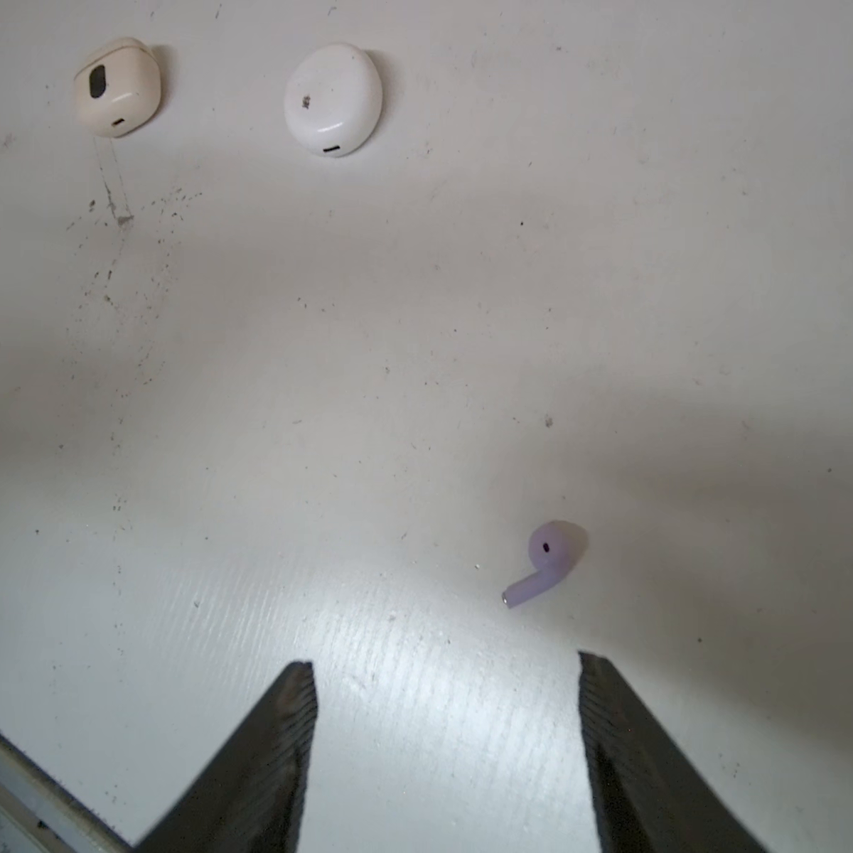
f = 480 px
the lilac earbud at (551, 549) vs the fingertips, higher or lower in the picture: higher
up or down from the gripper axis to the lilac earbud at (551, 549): down
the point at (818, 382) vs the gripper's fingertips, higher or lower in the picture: higher
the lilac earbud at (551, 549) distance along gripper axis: 7.6 cm
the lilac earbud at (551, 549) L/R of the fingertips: right
